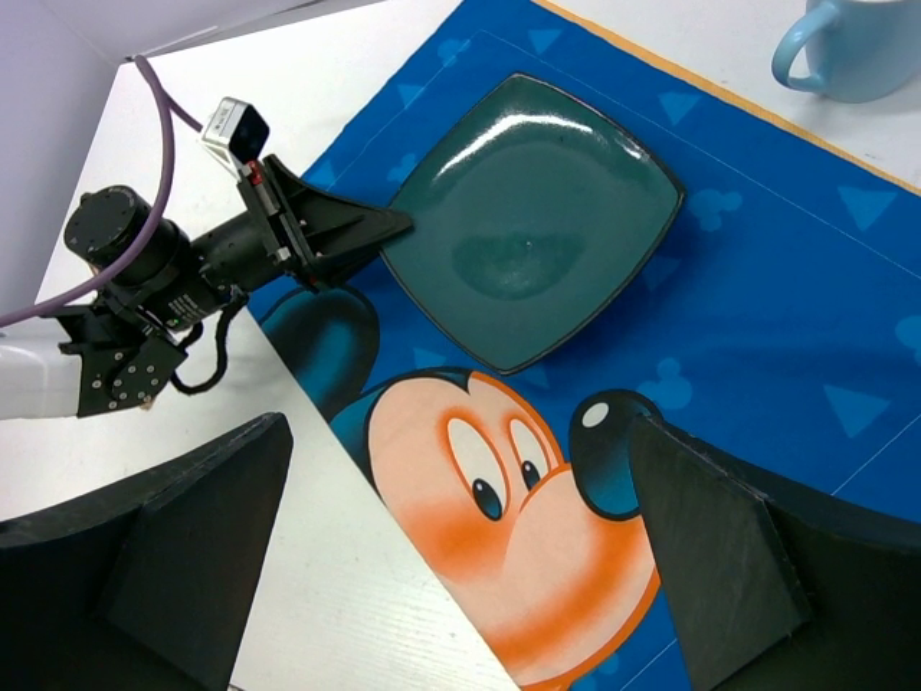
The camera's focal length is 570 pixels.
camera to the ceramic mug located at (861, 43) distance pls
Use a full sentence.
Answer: The photo places the ceramic mug located at (861, 43) at a depth of 338mm.
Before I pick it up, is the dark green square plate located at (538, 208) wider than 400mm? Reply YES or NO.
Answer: NO
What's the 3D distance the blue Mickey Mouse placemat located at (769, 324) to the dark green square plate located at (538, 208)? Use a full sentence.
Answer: The dark green square plate located at (538, 208) lies at a distance from the blue Mickey Mouse placemat located at (769, 324) of about 173mm.
